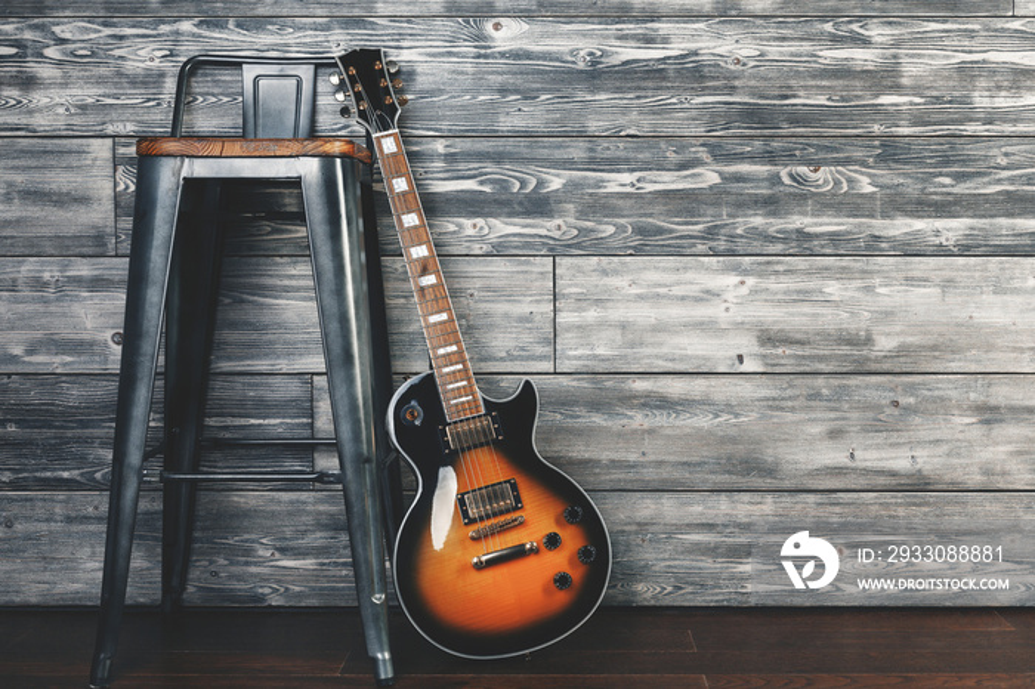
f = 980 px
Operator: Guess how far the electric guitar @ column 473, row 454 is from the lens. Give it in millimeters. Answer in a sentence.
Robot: The electric guitar @ column 473, row 454 appears at a camera distance of 1539 mm.
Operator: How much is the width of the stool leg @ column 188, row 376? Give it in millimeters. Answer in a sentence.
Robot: The true width of the stool leg @ column 188, row 376 is 65 mm.
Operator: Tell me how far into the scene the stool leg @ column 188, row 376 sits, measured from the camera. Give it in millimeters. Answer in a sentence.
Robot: The camera is separated from the stool leg @ column 188, row 376 by 1657 mm.
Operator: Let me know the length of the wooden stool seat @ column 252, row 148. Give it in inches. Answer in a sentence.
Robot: The true length of the wooden stool seat @ column 252, row 148, not its pixel size, is 13.8 in.
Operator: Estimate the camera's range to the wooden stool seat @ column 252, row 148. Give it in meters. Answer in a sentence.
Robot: Looking through the camera, the wooden stool seat @ column 252, row 148 is about 1.467 m away.
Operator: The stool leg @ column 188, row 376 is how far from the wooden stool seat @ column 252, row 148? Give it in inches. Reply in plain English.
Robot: Straight-line distance, the wooden stool seat @ column 252, row 148 to the stool leg @ column 188, row 376: 16.8 in.
